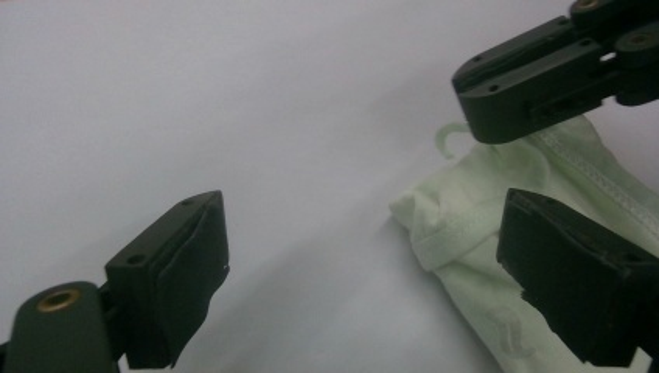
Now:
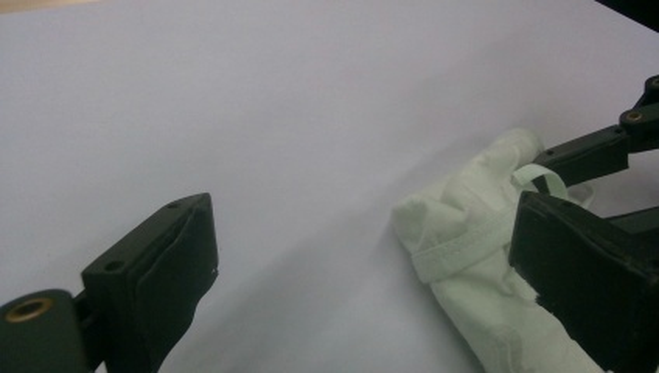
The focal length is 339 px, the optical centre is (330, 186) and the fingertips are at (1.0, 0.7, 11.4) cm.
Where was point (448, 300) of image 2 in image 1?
[450, 285]
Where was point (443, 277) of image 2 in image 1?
[444, 264]
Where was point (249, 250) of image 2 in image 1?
[255, 246]
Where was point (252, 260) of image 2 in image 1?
[258, 255]
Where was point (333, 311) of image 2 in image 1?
[340, 301]
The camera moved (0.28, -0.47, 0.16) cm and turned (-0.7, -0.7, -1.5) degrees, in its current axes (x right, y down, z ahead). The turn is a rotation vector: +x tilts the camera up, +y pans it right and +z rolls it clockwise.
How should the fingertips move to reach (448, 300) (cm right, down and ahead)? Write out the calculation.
In image 1: (450, 285)
Lens distortion: small
With the camera's turn undone = (450, 285) rotated by (0.7, 0.7, 1.5) degrees = (452, 284)
Shift in y = 284 - 300 = -16 px
Pixels from centre = 284 - 186 = 98 px
Depth = (focal length * move down - pixels from centre * move ahead) / shift = (339 * (-0.47) - 98 * 0.16) / (-16) = (-159.33 - 15.68) / (-16) = -175.01 / (-16) = 10.9 cm
Right of the camera = (x - centre x) * depth / focal length = (448 - 330) * 10.9 / 339 = 3.8 cm
Down from the camera = (y - centre y) * depth / focal length = (300 - 186) * 10.9 / 339 = 3.7 cm
Offset = (right, down, depth) - fingertips = (3.8, 3.7, 10.9) - (1.0, 0.7, 11.4) = (2.8, 3.0, -0.5) cm
Between the fingers? no
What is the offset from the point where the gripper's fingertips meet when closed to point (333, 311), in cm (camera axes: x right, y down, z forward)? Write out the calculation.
In image 1: (340, 301)
Lens distortion: small
With the camera's turn undone = (340, 301) rotated by (0.7, 0.7, 1.5) degrees = (341, 297)
Shift in y = 297 - 311 = -14 px
Pixels from centre = 297 - 186 = 111 px
Depth = (focal length * move down - pixels from centre * move ahead) / shift = (339 * (-0.47) - 111 * 0.16) / (-14) = (-159.33 - 17.76) / (-14) = -177.09 / (-14) = 12.6 cm
Right of the camera = (x - centre x) * depth / focal length = (333 - 330) * 12.6 / 339 = 0.1 cm
Down from the camera = (y - centre y) * depth / focal length = (311 - 186) * 12.6 / 339 = 4.6 cm
Offset = (right, down, depth) - fingertips = (0.1, 4.6, 12.6) - (1.0, 0.7, 11.4) = (-0.9, 3.9, 1.2) cm
Between the fingers? no
